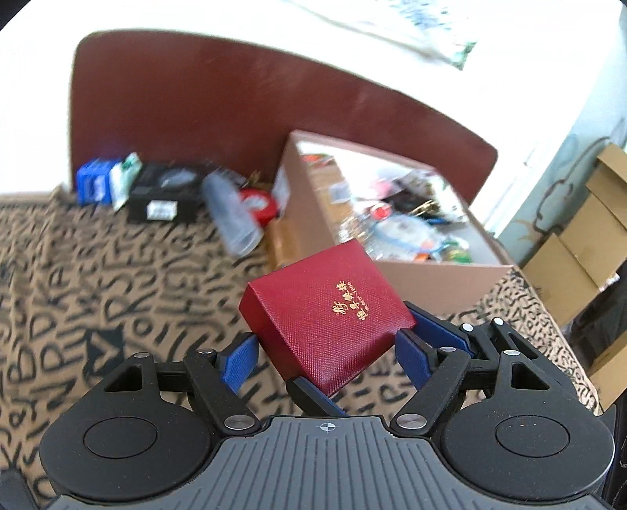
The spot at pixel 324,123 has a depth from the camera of 43.1 centimeters.
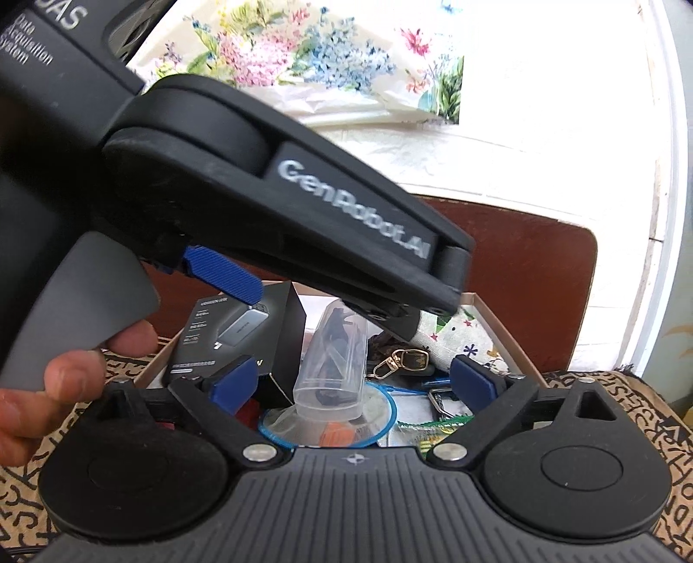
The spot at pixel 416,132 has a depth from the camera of 38.8 centimeters.
